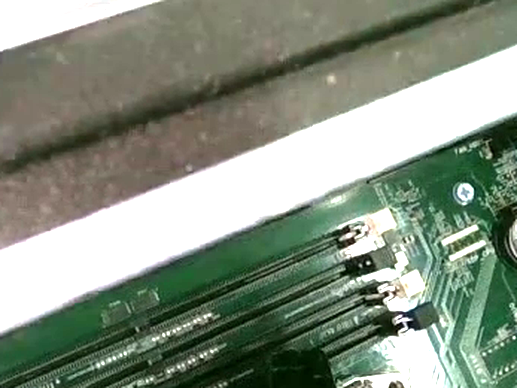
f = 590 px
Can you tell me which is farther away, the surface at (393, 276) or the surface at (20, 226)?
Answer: the surface at (393, 276)
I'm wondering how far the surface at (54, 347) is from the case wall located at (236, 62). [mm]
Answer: 157 millimetres
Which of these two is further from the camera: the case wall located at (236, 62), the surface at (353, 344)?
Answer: the surface at (353, 344)
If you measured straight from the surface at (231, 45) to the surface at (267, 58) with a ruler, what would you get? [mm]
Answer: 3 millimetres
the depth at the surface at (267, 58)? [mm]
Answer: 44 millimetres
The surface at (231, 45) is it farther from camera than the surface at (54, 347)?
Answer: no
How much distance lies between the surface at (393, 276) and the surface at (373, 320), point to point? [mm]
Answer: 15 millimetres
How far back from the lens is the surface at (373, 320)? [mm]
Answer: 192 millimetres
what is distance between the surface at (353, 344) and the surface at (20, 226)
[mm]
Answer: 164 millimetres
